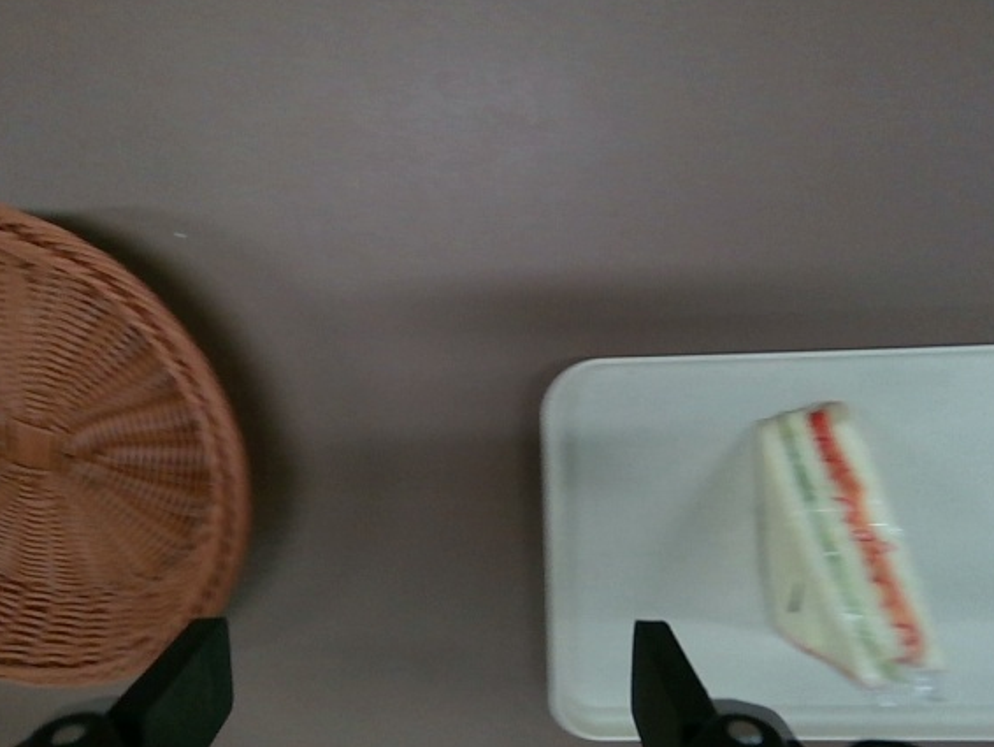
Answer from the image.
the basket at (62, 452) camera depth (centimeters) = 41.8
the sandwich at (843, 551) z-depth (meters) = 0.352
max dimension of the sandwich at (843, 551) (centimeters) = 14.8
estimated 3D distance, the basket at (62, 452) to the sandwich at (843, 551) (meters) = 0.455
